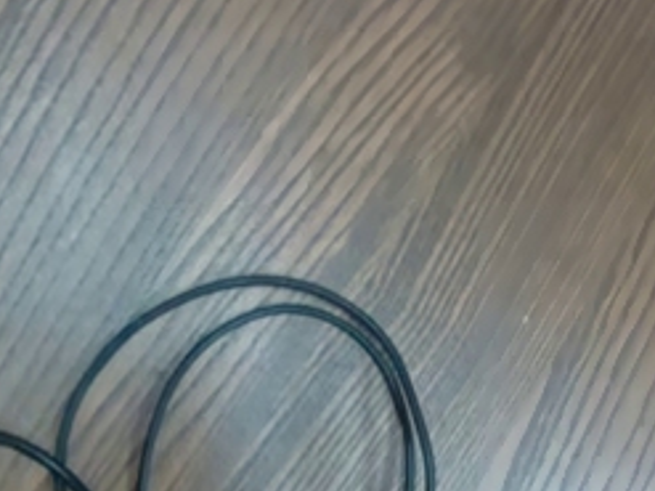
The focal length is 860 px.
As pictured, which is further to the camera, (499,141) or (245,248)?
(499,141)

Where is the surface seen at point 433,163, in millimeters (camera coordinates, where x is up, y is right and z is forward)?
(35, 46, 386)

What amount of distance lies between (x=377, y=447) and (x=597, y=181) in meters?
0.159

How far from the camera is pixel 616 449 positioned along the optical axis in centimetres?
38.7

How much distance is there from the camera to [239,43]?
374 millimetres

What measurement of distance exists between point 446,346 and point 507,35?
144 mm

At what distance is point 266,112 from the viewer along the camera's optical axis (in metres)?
0.372

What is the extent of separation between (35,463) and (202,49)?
7.19 inches

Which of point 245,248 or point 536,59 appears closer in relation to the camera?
point 245,248

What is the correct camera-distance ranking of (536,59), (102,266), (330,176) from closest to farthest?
1. (102,266)
2. (330,176)
3. (536,59)

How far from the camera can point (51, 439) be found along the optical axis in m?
0.333

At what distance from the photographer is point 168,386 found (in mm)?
344

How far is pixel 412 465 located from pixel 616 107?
191 mm

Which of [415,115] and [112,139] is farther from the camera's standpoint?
[415,115]

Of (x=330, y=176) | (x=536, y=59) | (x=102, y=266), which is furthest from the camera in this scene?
(x=536, y=59)

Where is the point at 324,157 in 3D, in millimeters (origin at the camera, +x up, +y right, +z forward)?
(36, -1, 375)

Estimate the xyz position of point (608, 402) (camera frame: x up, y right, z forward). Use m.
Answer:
(-0.072, 0.128, 0.390)

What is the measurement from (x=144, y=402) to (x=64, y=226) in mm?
77

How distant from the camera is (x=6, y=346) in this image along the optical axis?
0.335 m

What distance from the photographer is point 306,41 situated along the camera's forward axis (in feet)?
1.250

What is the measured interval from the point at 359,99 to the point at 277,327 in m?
0.105

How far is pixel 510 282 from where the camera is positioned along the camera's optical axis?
38.7 centimetres

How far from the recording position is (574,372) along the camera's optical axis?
38.8 cm
